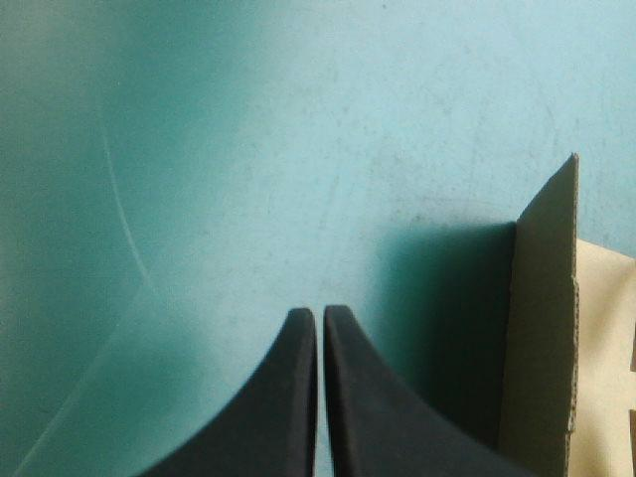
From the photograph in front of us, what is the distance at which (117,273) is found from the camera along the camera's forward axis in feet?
0.70

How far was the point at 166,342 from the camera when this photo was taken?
21.3 cm

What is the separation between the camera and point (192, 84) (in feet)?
0.81

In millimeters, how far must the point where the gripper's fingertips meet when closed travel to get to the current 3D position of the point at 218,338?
112

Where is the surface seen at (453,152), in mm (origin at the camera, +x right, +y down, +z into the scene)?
(83, -37, 295)

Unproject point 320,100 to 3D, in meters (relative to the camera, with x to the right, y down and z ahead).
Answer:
(0.004, -0.063, 0.272)

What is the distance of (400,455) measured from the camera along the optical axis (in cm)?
6.1

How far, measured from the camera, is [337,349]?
94mm

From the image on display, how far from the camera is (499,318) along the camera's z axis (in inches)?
10.75

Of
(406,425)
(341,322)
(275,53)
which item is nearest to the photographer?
(406,425)

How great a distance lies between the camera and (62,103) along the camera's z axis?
0.23 meters

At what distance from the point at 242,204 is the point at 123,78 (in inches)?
3.25

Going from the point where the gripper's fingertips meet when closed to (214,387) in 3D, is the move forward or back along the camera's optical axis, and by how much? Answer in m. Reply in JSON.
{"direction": "forward", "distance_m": 0.095}

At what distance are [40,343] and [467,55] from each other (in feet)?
0.94

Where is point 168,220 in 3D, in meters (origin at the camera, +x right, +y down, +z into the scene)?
(-0.067, 0.003, 0.226)

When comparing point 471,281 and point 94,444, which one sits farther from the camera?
point 471,281

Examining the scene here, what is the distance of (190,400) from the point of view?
21.0 centimetres

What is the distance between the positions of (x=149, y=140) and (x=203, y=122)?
28mm

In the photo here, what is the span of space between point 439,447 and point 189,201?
0.619ft

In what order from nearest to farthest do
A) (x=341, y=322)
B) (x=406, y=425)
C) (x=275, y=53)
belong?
(x=406, y=425) → (x=341, y=322) → (x=275, y=53)

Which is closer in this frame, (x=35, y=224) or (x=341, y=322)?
(x=341, y=322)

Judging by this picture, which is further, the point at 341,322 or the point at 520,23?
the point at 520,23

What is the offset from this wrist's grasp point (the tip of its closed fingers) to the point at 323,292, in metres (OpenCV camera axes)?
(0.003, 0.008, 0.123)

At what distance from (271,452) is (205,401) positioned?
0.16m

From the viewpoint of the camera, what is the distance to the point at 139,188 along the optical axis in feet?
0.75

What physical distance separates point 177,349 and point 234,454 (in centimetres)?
16.1

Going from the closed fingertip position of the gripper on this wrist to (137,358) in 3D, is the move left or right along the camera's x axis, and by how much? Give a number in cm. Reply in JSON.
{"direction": "left", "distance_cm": 7.6}
